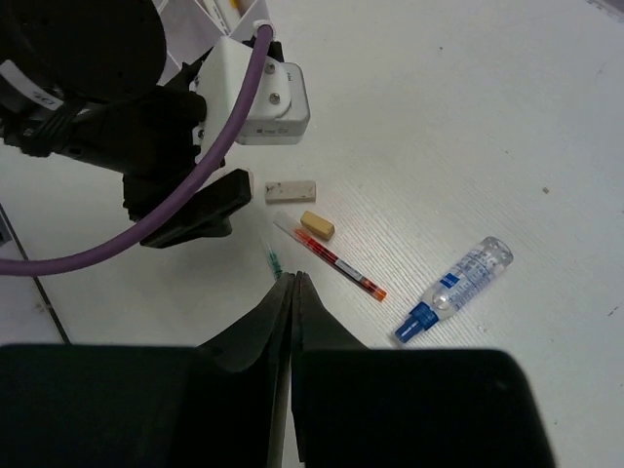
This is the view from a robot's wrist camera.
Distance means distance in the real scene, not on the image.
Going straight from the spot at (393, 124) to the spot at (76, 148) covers 0.322 m.
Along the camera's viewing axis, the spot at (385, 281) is 0.376 m out.
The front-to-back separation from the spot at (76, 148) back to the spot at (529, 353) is 0.134 m.
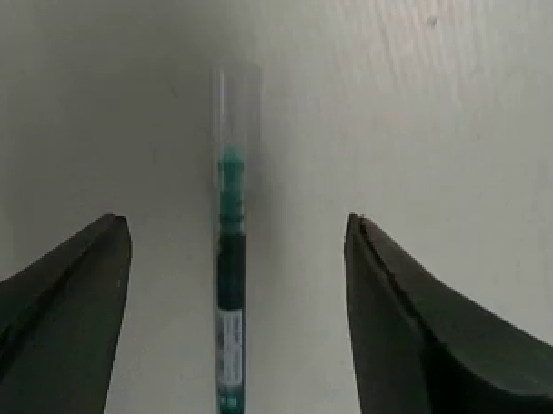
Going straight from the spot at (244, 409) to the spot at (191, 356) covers 0.029 m.
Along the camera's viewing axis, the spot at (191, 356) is 0.259 m out.
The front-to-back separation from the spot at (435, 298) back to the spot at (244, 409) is 0.164 m.
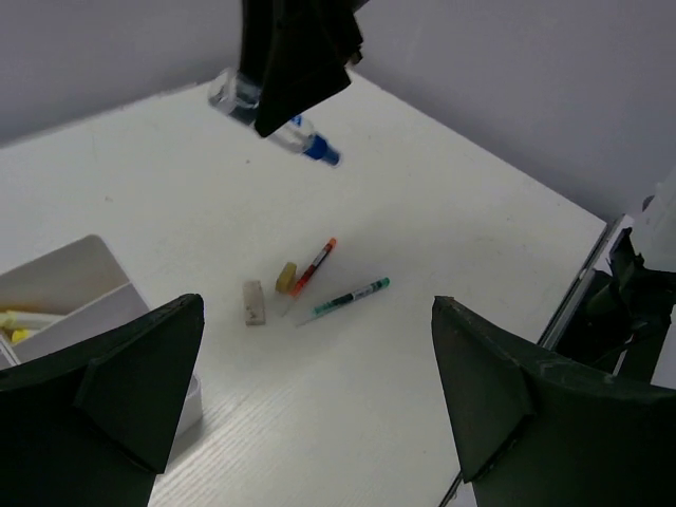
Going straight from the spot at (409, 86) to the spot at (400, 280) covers 0.526 m.
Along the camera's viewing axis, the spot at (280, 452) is 0.388 m out.
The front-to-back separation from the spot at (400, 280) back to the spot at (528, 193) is 0.179 m.
